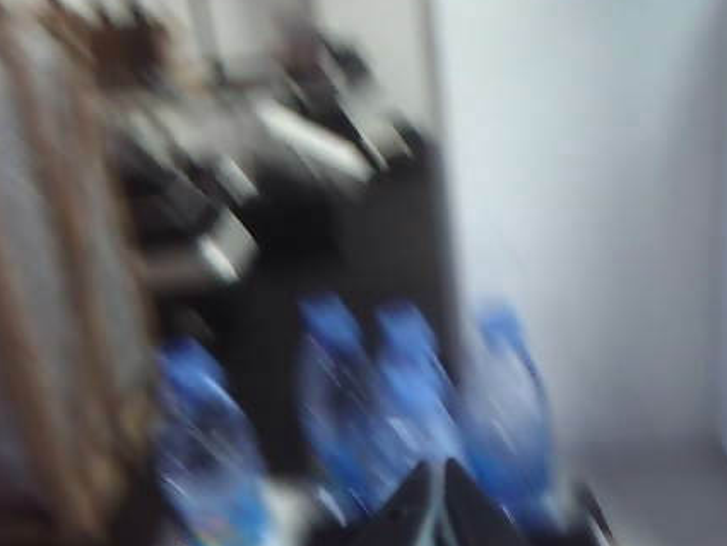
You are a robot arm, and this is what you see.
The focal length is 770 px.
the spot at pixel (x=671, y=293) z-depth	61.2 cm.
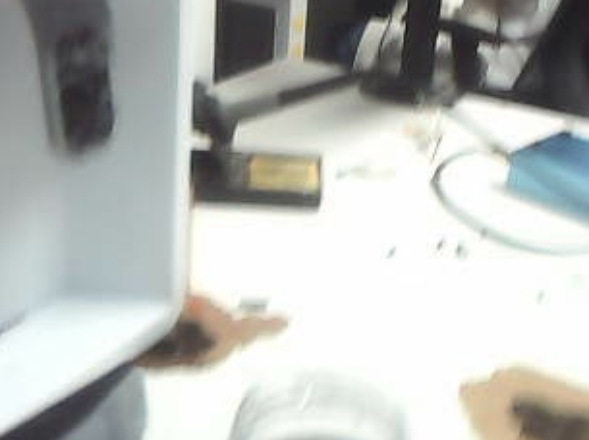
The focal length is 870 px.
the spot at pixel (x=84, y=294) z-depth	48.6 cm.
